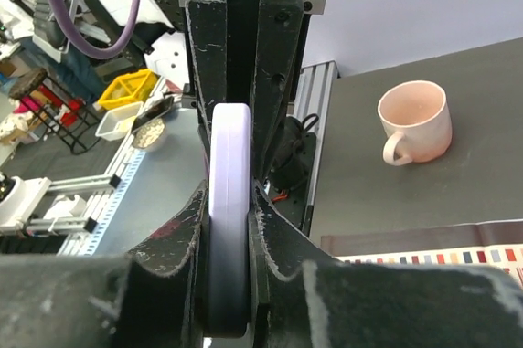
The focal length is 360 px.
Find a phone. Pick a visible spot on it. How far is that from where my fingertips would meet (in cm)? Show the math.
Where the fingertips would meet: at (232, 186), depth: about 14.9 cm
Phone: at (161, 108), depth: about 98.4 cm
Forward = object depth - fingertip depth = 98.4 - 14.9 = 83.5 cm
Right of the fingertips: about -21.5 cm
Down from the fingertips: about -10.2 cm
Total distance = sqrt(forward^2 + right^2 + down^2) = sqrt(83.5^2 + (-21.5)^2 + (-10.2)^2) = 86.8 cm
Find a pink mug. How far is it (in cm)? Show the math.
Position in the image: (412, 110)
Edges: (410, 81), (420, 162)
Apparent span = sqrt((420 - 410)^2 + (162 - 81)^2) = 82 px
Physical span: about 11.7 cm
Depth = focal length * physical span / apparent span = 360 * 11.7 / 82 = 51.4 cm
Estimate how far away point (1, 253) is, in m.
0.941
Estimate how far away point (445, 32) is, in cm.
66.1
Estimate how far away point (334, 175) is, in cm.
58.5
